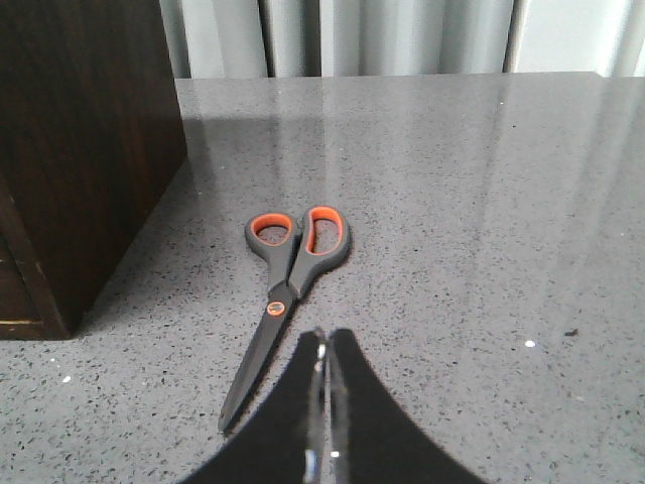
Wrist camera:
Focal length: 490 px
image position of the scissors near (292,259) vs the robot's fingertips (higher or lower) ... higher
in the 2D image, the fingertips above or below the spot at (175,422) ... above
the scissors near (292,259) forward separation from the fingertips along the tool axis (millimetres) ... 210
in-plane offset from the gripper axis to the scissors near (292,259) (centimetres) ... 2.1 left; 6.5 down
